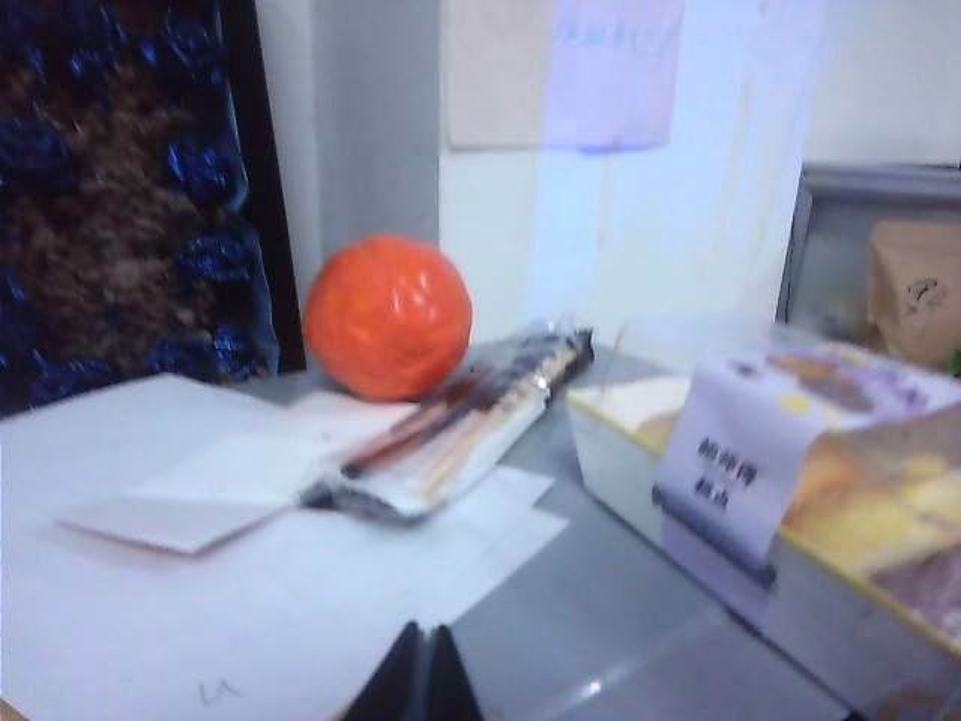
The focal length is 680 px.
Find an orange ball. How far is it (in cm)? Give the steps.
Position in the image: (388, 304)
Edge pixels: (331, 374), (446, 258)
Span in the image = √((446 − 331)² + (374 − 258)²) = 163 px
Physical span ≈ 7.3 cm
Depth = focal length × physical span ÷ span in the image = 680 × 7.3 ÷ 163 = 30.5 cm
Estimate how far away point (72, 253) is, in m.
0.440
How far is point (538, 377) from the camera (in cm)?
32.2
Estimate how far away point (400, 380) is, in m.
0.297
